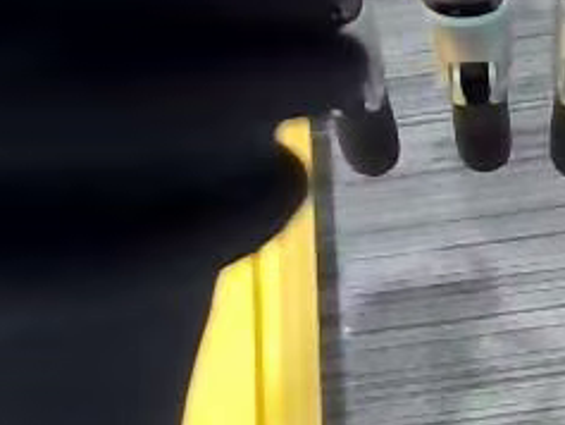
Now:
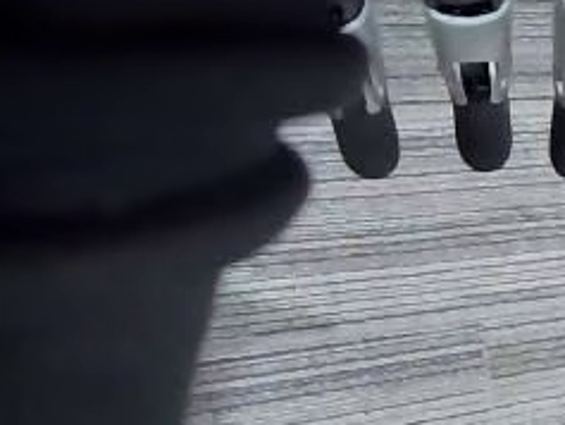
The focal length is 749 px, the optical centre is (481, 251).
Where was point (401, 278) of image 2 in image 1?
out of view
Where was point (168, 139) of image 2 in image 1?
on the gripper
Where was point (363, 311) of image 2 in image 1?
out of view
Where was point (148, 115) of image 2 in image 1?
on the gripper
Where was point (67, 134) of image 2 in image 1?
on the gripper
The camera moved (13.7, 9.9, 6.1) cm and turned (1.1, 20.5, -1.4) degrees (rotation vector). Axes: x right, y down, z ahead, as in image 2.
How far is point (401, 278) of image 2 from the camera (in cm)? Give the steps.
Match in image 1: out of view, so can't triangulate
Estimated depth ≈ 60.5 cm
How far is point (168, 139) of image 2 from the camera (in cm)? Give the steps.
Match in image 1: it moves with the camera, so can't triangulate
Estimated depth ≈ 6.4 cm
